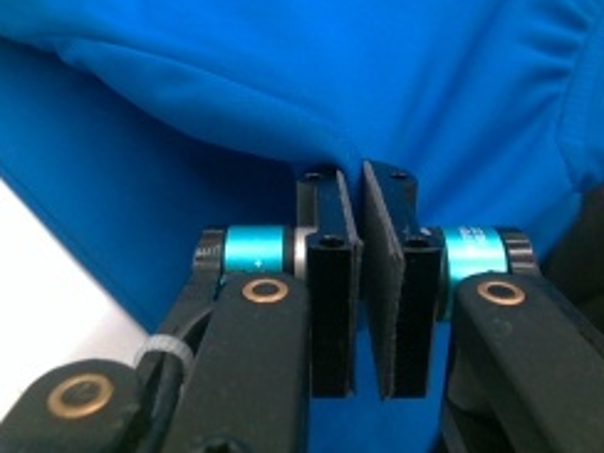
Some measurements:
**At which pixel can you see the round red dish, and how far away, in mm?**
Round red dish not visible.

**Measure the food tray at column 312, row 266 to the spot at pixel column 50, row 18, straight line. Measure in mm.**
Not in this picture.

**Given 200 mm, is the spot at pixel column 112, row 313 nearer the camera than that?**
Yes.

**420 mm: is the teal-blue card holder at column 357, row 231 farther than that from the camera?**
Not found.

